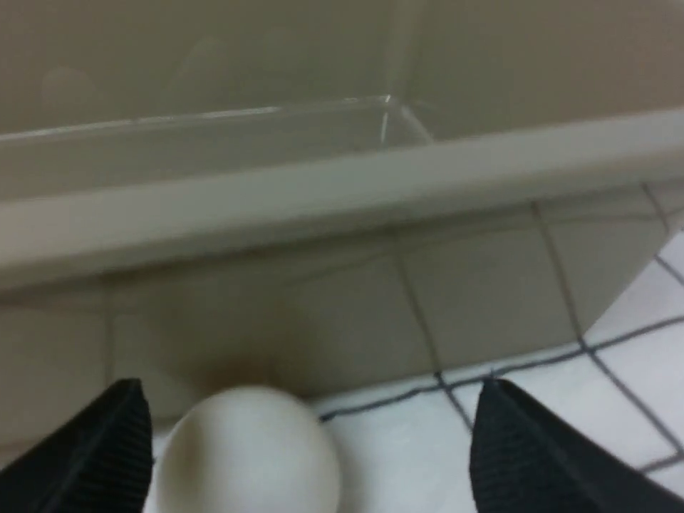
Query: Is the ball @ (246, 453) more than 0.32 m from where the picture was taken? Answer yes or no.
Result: no
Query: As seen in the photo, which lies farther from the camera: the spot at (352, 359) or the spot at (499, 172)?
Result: spot at (352, 359)
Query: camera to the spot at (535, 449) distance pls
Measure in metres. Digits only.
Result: 0.09
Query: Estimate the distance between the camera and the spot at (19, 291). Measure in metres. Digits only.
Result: 0.10
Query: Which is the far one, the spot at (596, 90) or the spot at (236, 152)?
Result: spot at (236, 152)
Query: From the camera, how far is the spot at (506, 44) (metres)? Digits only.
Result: 0.23
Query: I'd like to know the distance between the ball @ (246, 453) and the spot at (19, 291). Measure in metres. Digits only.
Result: 0.06
